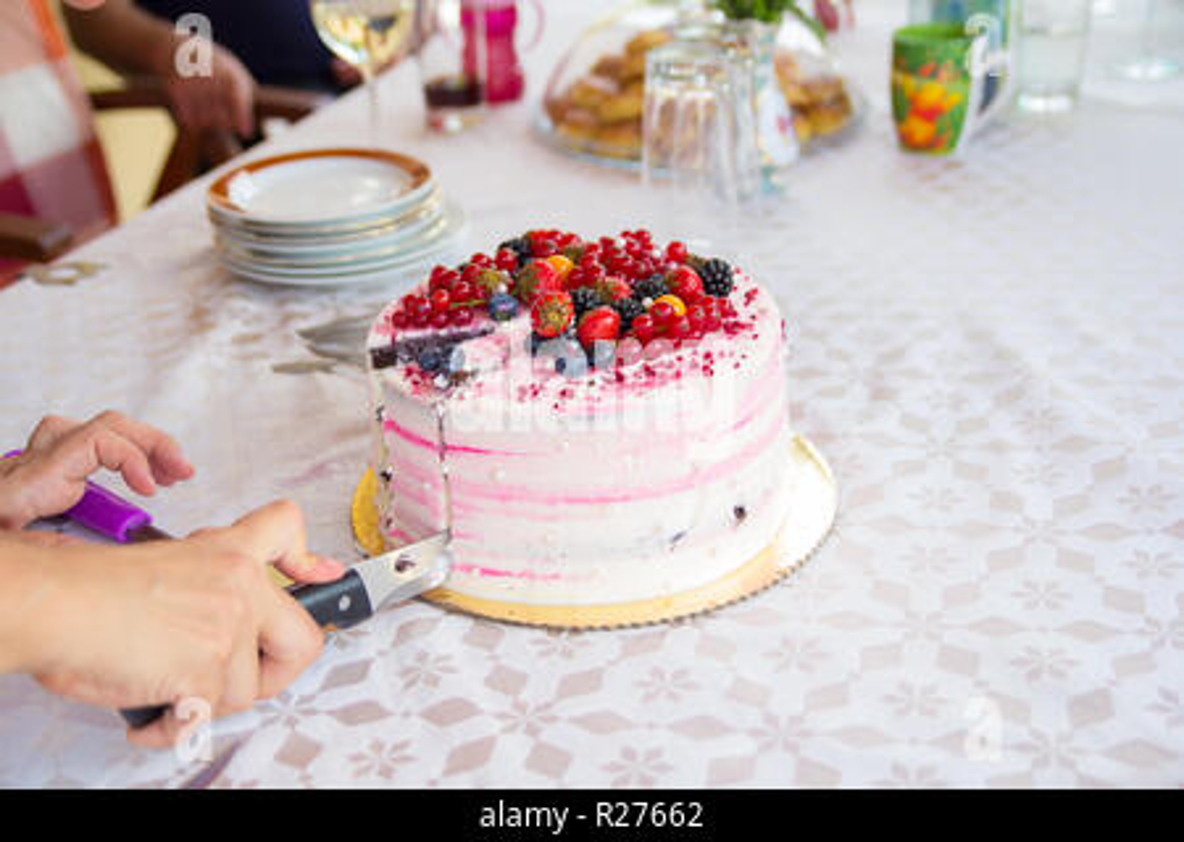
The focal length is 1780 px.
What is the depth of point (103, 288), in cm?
130.9
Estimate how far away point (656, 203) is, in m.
1.371
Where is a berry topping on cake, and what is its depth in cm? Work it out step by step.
Location: (567, 303)
Opposite edges: (388, 317), (756, 290)
Span in the image = sqrt((756 - 388)^2 + (317 - 290)^2) = 369 px
True span: about 19.6 cm
Distance = focal length * true span / span in the image = 1780 * 19.6 / 369 = 94.5 cm
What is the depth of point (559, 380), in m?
0.886
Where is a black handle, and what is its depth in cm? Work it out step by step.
Location: (317, 603)
Opposite edges: (127, 722), (364, 585)
Span in the image = sqrt((364 - 127)^2 + (722 - 585)^2) = 274 px
True span: about 13.4 cm
Distance = focal length * true span / span in the image = 1780 * 13.4 / 274 = 87.1 cm
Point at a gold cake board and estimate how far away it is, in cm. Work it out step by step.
Location: (672, 606)
Opposite edges: (361, 548), (824, 538)
Span in the image = sqrt((824 - 361)^2 + (548 - 538)^2) = 463 px
True span: about 25.1 cm
Distance = focal length * true span / span in the image = 1780 * 25.1 / 463 = 96.5 cm
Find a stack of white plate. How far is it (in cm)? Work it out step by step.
Location: (332, 219)
Opposite edges: (209, 214), (467, 224)
Span in the image = sqrt((467 - 209)^2 + (224 - 214)^2) = 258 px
True span: about 18.6 cm
Distance = focal length * true span / span in the image = 1780 * 18.6 / 258 = 128.3 cm
